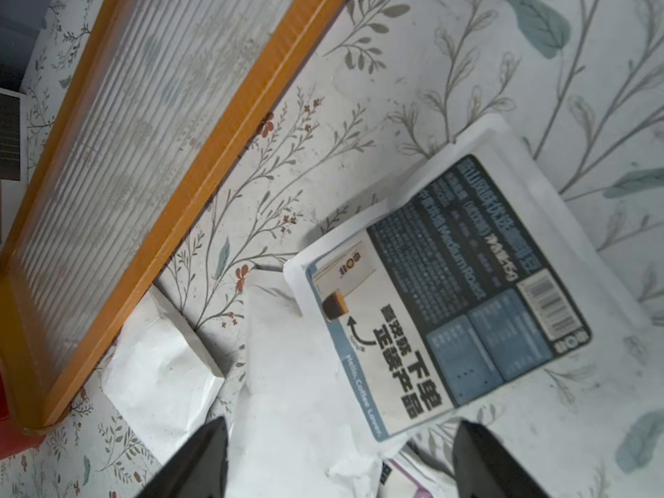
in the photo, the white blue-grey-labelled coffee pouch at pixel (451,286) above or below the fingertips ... above
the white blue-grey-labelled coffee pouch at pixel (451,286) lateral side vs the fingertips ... right
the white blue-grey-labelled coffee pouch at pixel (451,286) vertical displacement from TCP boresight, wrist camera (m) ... up 0.008
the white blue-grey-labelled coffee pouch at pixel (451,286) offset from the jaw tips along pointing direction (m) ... 0.059
